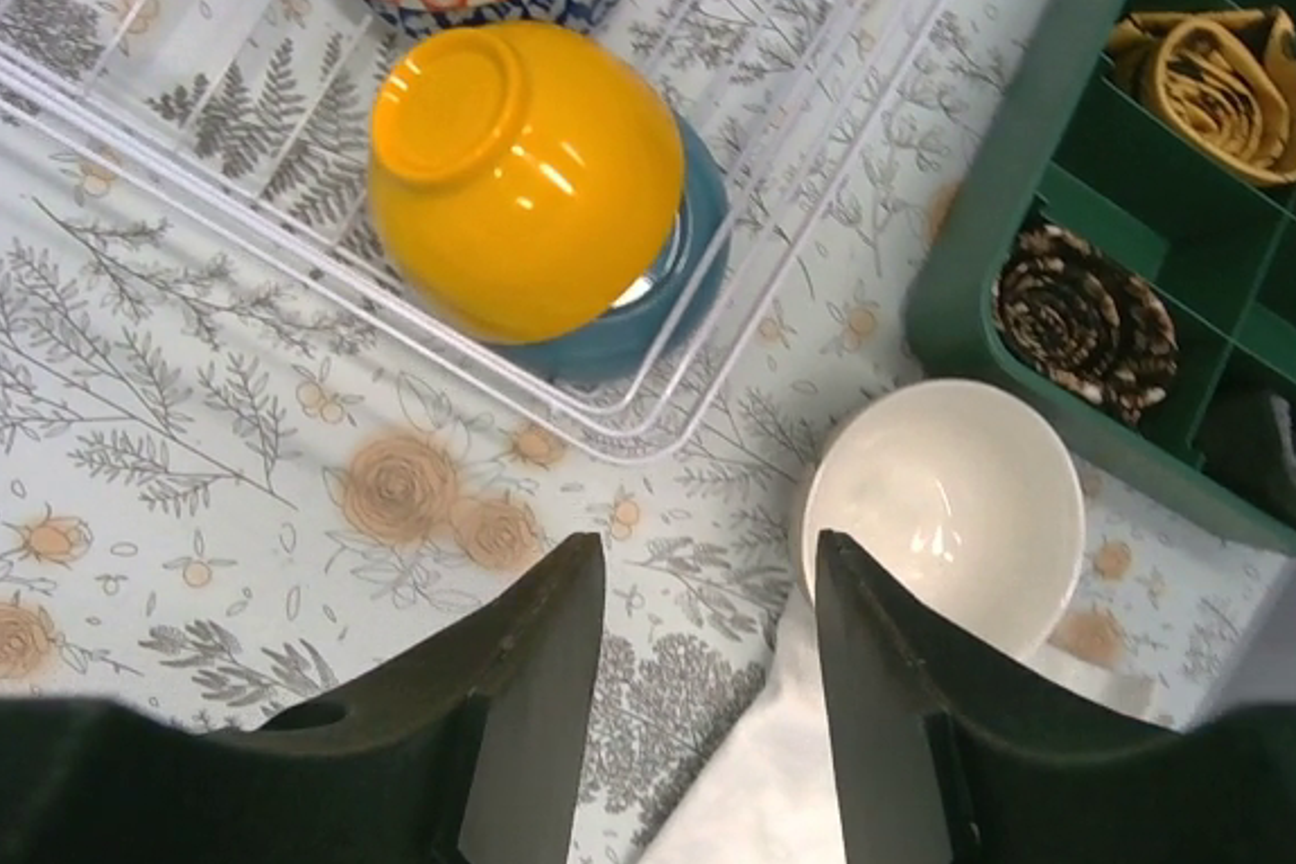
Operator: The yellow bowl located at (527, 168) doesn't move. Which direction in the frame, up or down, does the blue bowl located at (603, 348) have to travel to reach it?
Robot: up
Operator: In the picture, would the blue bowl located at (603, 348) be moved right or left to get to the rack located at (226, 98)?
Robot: left
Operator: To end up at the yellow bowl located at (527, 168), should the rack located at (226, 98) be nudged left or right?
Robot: right
